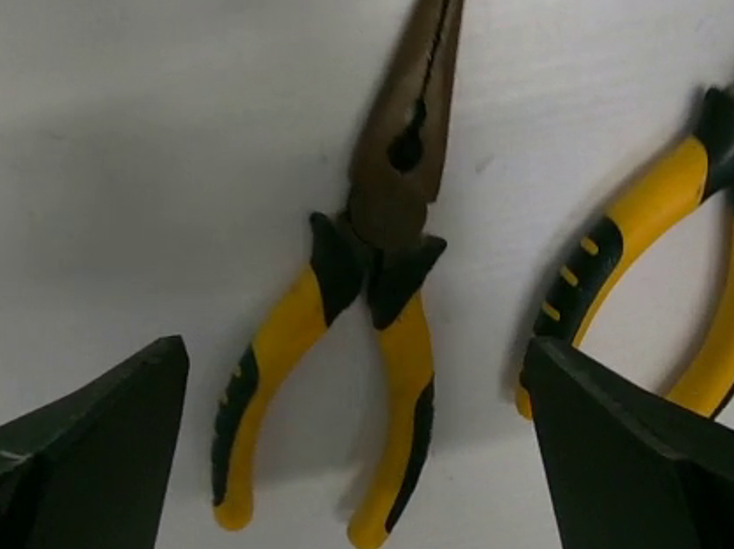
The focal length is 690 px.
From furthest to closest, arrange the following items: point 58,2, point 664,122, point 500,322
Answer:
point 500,322, point 664,122, point 58,2

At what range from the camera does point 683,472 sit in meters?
0.078

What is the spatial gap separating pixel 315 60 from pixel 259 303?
6.5 centimetres

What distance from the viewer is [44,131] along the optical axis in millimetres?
162

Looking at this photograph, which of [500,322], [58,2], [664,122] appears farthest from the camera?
[500,322]

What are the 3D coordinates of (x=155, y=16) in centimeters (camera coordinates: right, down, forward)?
(-4.8, -5.8, 15.3)

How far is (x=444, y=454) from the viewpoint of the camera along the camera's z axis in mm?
209

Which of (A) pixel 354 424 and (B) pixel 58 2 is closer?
(B) pixel 58 2

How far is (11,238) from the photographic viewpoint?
0.565 feet

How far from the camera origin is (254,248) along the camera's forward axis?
0.178 m

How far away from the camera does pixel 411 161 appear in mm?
163

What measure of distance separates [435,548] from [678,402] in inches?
3.46

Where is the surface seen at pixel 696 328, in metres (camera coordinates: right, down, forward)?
(0.093, 0.015, 0.196)

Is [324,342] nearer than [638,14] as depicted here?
No

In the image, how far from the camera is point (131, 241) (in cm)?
17.5

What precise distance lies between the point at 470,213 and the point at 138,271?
87mm

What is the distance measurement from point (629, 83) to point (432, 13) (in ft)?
0.175

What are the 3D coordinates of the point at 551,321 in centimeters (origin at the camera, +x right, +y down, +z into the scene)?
(4.8, 1.2, 18.2)

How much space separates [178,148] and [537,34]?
9.0 cm

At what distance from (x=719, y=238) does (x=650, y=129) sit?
37 millimetres

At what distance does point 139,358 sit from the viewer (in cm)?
13.0

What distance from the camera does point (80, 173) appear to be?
0.167m

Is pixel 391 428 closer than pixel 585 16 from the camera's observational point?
No
